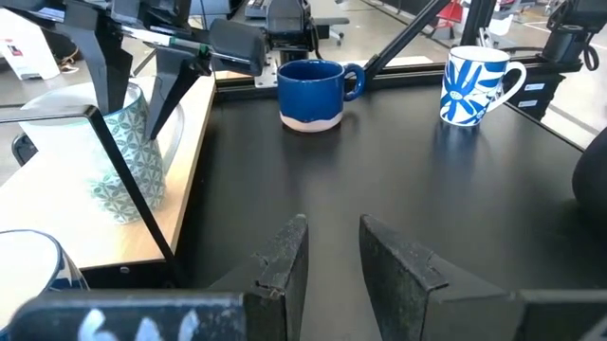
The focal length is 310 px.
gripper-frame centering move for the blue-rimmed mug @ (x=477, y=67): right: 22.9 centimeters, up: 4.9 centimeters
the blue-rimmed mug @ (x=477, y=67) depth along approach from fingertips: 35.7 centimeters
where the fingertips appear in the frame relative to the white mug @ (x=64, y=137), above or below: below
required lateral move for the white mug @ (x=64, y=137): left
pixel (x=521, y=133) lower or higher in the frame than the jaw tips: higher
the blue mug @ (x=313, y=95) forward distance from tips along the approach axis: 36.2 centimeters
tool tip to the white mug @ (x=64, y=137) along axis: 9.3 centimeters
